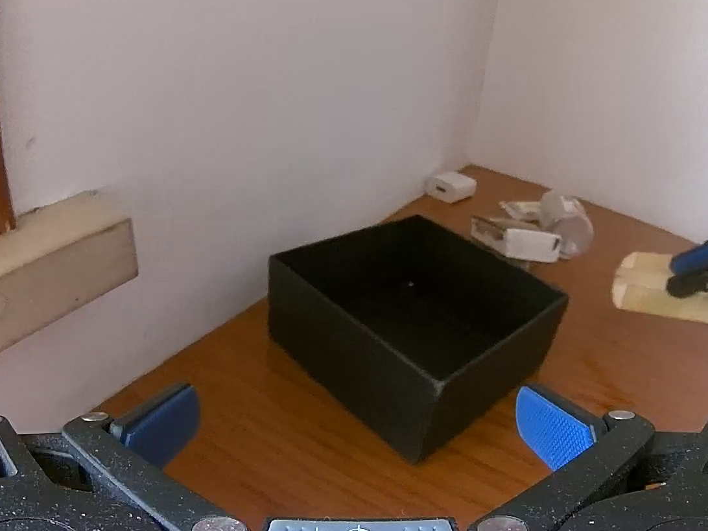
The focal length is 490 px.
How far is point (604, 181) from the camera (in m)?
0.583
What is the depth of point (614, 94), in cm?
53.1
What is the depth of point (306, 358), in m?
0.288
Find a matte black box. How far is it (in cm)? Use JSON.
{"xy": [420, 328], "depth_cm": 34.4}
